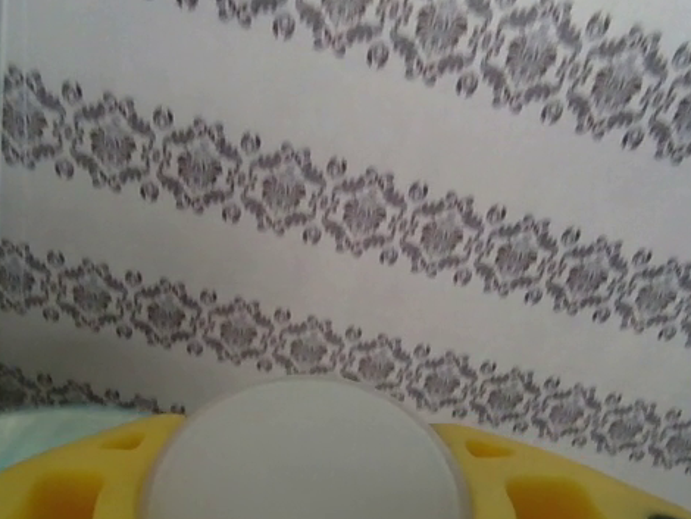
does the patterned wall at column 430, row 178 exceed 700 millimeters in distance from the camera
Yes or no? no
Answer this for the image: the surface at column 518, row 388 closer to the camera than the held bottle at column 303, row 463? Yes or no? no
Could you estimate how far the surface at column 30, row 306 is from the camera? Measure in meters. Roughly 0.447 meters from the viewpoint.
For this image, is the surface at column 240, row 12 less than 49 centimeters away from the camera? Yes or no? yes
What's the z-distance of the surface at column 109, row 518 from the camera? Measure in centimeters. Its depth is about 6.2 centimeters.
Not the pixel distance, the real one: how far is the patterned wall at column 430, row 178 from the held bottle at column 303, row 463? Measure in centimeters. roughly 34.8 centimeters
